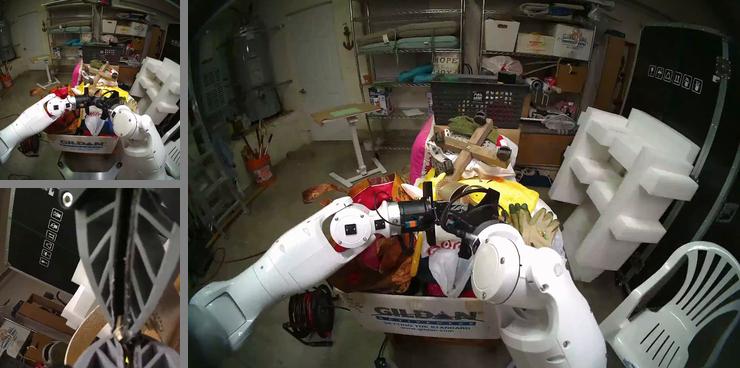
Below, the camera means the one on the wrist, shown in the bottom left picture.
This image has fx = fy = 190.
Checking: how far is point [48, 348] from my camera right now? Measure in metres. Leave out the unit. 0.37
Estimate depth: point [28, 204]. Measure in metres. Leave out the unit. 1.23
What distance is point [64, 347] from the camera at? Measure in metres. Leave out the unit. 0.37
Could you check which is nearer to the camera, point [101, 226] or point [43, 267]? point [101, 226]
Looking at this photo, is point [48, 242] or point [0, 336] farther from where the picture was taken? point [0, 336]
